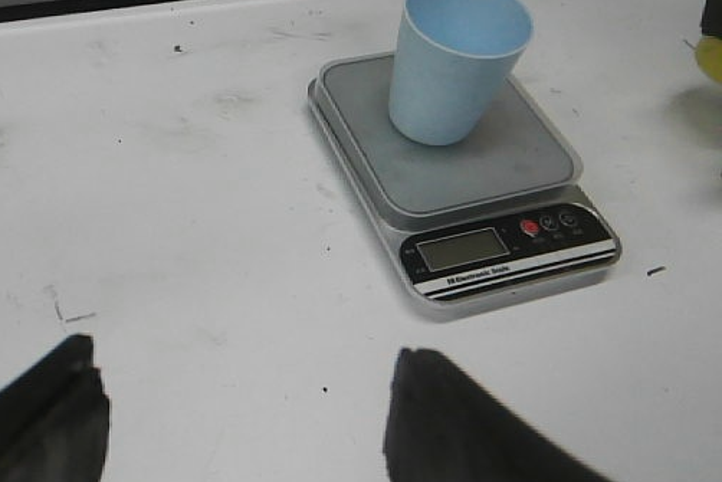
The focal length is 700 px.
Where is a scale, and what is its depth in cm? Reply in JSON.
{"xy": [483, 220], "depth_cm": 44.3}
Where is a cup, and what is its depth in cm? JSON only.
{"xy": [465, 29], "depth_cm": 44.5}
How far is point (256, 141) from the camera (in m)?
0.501
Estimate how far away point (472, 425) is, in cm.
9.2
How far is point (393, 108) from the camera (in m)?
0.458
